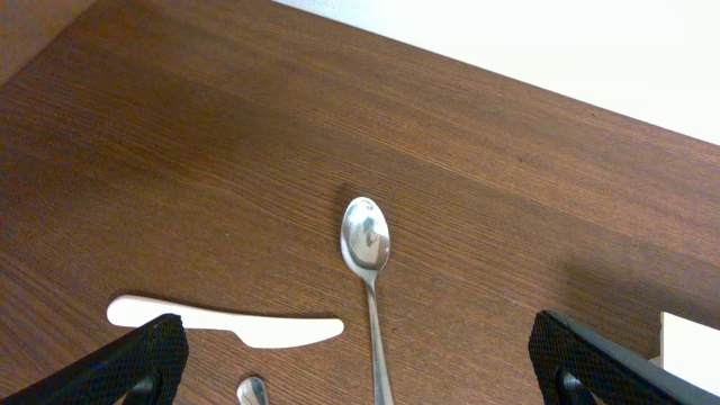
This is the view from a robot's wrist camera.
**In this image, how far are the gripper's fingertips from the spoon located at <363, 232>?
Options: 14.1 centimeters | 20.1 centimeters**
20.1 centimeters

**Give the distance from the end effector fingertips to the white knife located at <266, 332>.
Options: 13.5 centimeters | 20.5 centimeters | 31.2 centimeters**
20.5 centimeters

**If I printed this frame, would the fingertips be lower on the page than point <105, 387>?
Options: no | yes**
no

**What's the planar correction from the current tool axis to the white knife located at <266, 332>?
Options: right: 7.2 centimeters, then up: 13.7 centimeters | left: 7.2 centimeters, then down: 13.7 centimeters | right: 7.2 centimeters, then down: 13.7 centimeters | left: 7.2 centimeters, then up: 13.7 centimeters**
left: 7.2 centimeters, then down: 13.7 centimeters

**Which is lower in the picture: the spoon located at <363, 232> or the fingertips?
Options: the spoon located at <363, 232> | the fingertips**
the fingertips

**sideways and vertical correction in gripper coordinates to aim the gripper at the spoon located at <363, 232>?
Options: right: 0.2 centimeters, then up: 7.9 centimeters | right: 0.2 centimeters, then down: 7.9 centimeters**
right: 0.2 centimeters, then down: 7.9 centimeters

